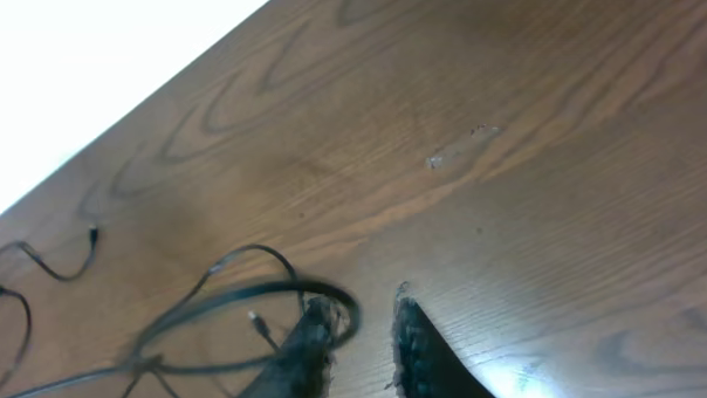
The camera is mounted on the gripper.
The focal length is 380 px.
(1) So how far away from us is point (31, 228) in this picture in meters? Reply in plain English.
Solution: The z-distance from the camera to point (31, 228) is 0.675 m.
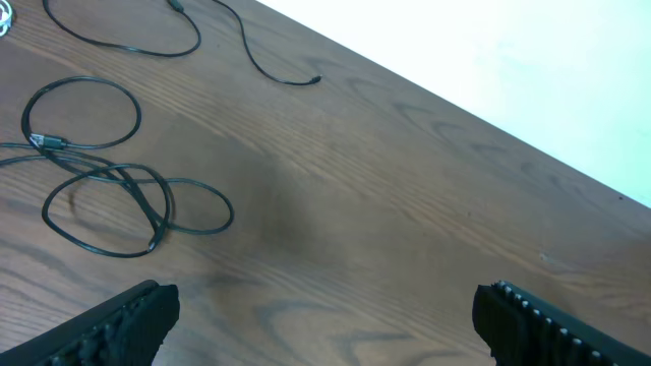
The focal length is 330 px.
(2) So how far away from us is point (422, 301) in this picture in meters? Reply in plain English.
Solution: The z-distance from the camera to point (422, 301) is 0.485 m.
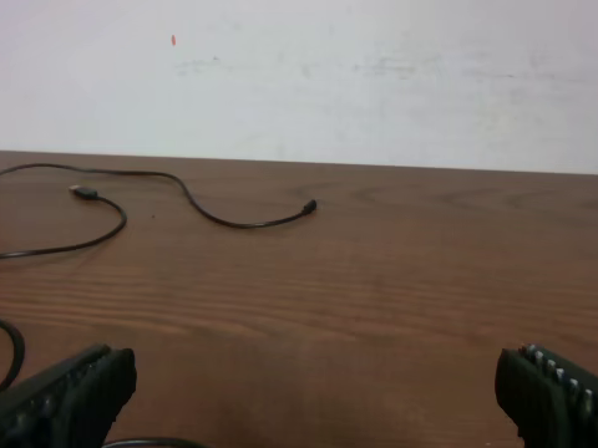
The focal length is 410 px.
(3) So how far away from us is point (106, 174) in this picture in meters? Reply in plain English.
Solution: The z-distance from the camera to point (106, 174) is 0.568 m.
